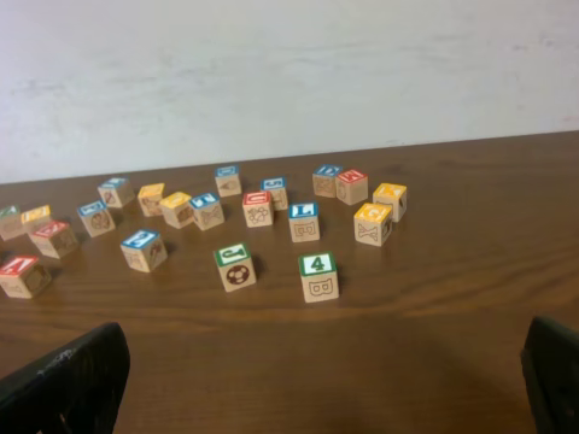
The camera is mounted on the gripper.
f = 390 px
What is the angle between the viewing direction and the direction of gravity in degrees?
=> 59°
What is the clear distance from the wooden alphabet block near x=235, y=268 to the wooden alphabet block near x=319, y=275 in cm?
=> 4.6 cm
